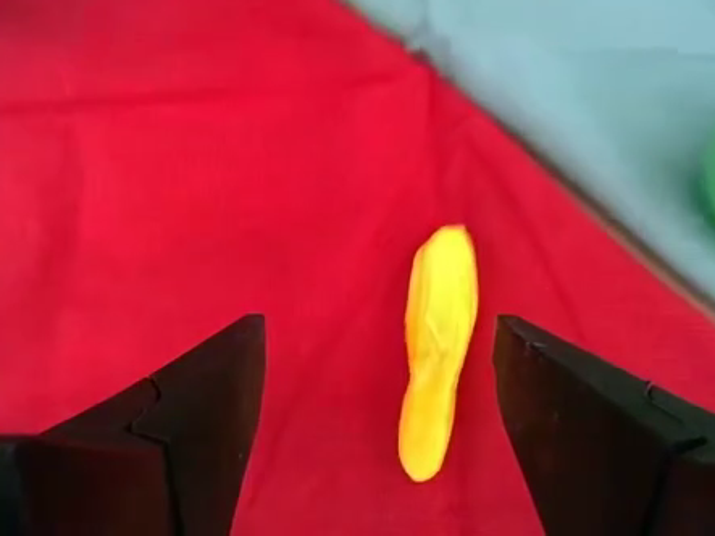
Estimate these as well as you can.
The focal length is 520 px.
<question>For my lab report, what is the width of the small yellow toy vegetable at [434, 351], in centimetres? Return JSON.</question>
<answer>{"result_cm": 1.5}</answer>
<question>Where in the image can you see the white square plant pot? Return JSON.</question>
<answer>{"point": null}</answer>
